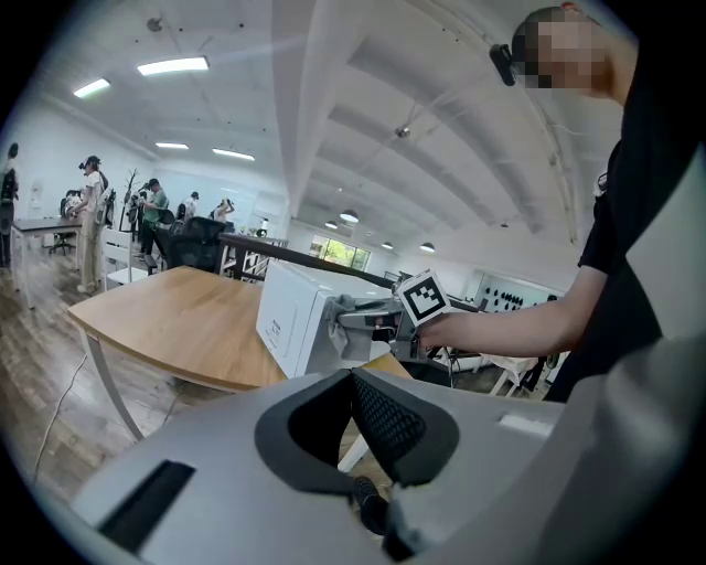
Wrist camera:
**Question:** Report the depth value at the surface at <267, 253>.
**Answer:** 1022mm

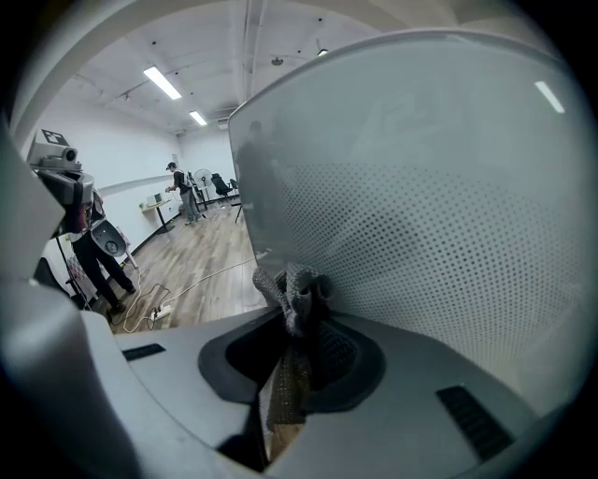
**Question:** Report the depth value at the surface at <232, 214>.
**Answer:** 3483mm

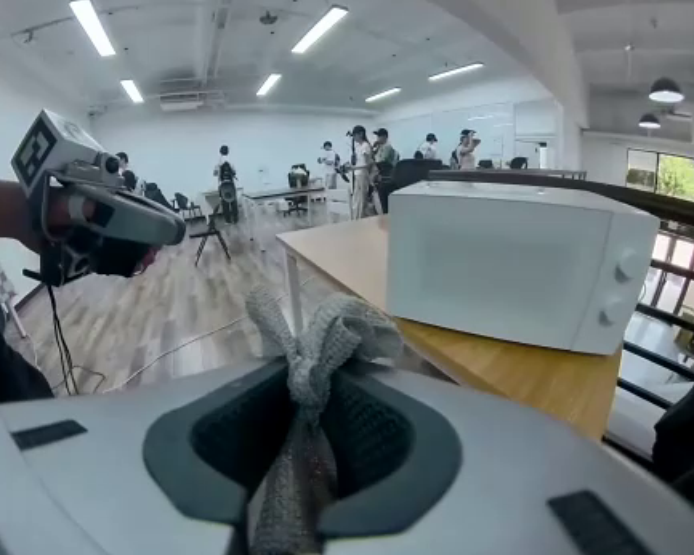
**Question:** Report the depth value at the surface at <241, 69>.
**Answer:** 3559mm

